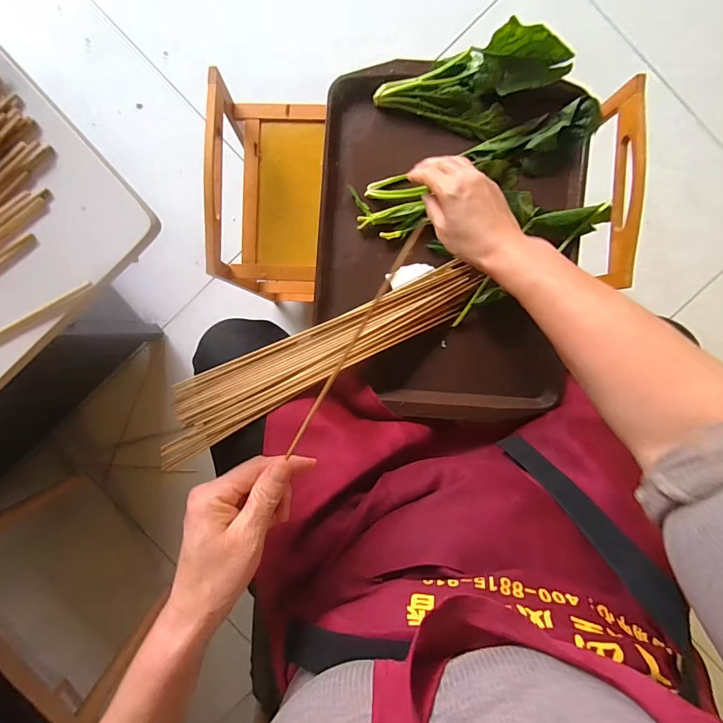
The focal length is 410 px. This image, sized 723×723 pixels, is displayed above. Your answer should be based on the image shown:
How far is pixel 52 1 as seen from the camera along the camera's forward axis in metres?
0.86

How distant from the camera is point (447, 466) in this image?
450 millimetres

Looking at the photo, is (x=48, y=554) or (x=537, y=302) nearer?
(x=537, y=302)

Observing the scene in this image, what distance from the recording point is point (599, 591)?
341mm

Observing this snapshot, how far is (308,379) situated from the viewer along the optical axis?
47.7 centimetres

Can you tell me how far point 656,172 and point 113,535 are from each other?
1.51 meters

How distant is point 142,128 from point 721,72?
1.32 metres

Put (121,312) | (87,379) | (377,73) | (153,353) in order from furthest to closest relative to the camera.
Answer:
(87,379)
(153,353)
(121,312)
(377,73)

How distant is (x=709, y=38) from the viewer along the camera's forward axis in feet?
3.20

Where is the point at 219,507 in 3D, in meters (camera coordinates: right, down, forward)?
(-0.101, 0.102, 0.278)

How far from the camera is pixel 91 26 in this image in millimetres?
858

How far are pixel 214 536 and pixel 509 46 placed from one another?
0.56 m

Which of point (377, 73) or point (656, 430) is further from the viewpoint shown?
point (377, 73)

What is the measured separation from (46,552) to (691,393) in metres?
1.16

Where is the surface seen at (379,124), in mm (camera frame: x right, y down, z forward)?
(18, -303, 513)

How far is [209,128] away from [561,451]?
0.54 m

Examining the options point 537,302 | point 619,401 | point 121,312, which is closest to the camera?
point 619,401

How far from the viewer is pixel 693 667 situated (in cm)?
31.4

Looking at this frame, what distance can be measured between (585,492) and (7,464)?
1.19 meters

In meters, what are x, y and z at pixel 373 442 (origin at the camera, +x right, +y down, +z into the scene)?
(0.010, 0.093, 0.473)

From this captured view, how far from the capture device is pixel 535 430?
1.693 feet

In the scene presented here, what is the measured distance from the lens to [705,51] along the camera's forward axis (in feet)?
3.22

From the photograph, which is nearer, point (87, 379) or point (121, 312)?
point (121, 312)
